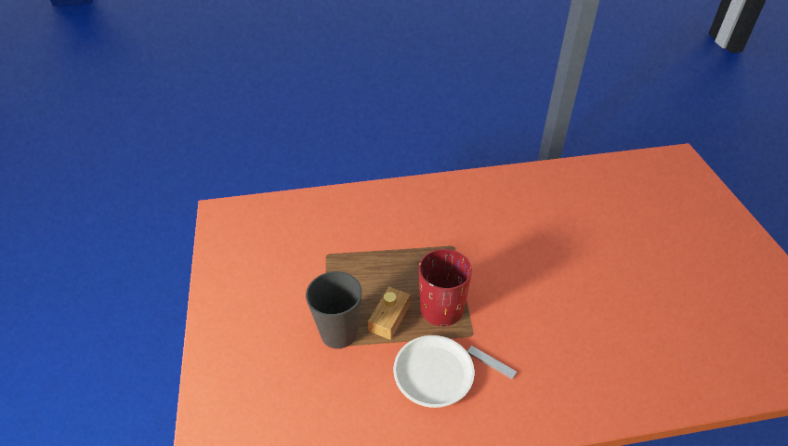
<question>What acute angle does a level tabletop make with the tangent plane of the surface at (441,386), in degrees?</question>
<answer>0</answer>
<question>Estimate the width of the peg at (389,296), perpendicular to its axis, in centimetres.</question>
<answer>2.2</answer>
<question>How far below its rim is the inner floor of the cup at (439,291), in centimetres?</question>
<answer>10.6</answer>
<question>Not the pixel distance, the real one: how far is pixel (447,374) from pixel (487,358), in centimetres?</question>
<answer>7.5</answer>
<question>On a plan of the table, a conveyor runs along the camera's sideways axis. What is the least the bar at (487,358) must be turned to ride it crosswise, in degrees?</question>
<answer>54</answer>
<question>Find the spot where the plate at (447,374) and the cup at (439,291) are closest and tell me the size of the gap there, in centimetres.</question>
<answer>2.9</answer>
